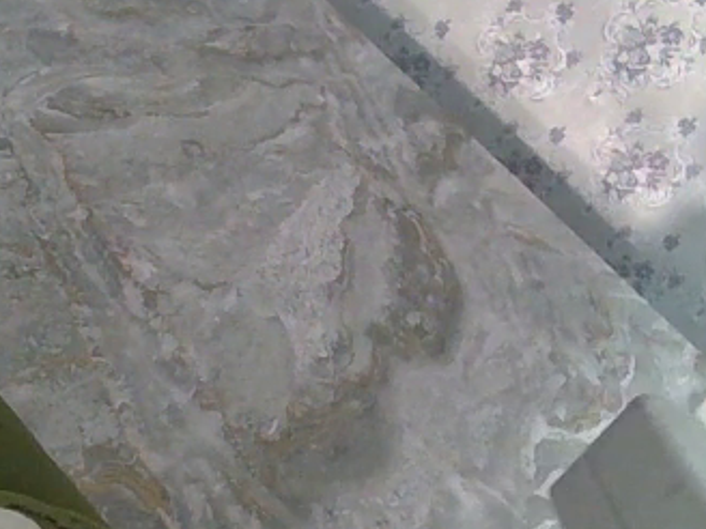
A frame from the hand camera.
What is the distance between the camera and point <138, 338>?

30.1 cm

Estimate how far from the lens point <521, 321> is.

47.5 cm

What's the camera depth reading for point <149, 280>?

32.2 cm

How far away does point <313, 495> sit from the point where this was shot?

30.6 cm

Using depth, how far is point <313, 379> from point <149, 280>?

7.8 cm

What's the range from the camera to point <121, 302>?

30.7 cm

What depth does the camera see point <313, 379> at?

34.4 cm

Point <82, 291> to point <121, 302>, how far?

1.5 cm

